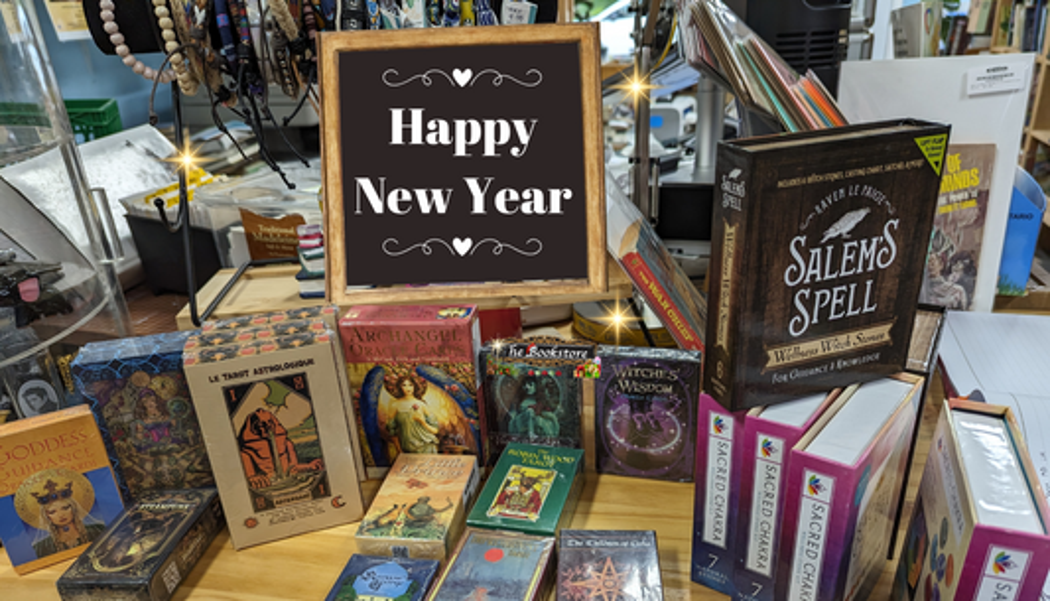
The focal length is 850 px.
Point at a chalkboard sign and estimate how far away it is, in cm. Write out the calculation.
Pixel: (463, 162)
Endpoints: (326, 176), (601, 150)
Apparent size = sqrt((601 - 326)**2 + (176 - 150)**2) = 276 px
Real size ~ 24.0 cm
Distance = focal length * real size / apparent size = 850 * 24.0 / 276 = 73.9 cm
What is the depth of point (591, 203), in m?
0.74
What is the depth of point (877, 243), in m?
0.62
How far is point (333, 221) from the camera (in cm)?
73.8
